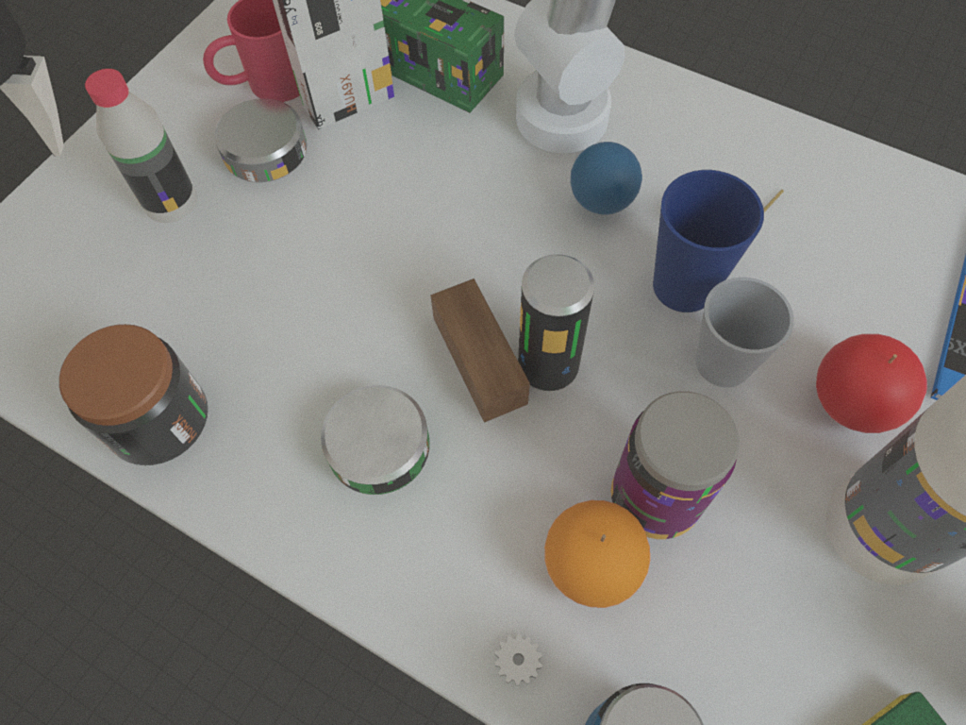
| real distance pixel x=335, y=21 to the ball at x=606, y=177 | 286 millimetres. |
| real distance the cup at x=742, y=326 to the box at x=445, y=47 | 387 millimetres. |
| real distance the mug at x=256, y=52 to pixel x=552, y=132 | 301 millimetres. |
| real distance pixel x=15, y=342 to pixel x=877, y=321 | 769 millimetres. |
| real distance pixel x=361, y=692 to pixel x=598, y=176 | 887 millimetres. |
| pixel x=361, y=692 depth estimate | 1240 millimetres. |
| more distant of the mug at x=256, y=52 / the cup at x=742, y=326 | The mug. |
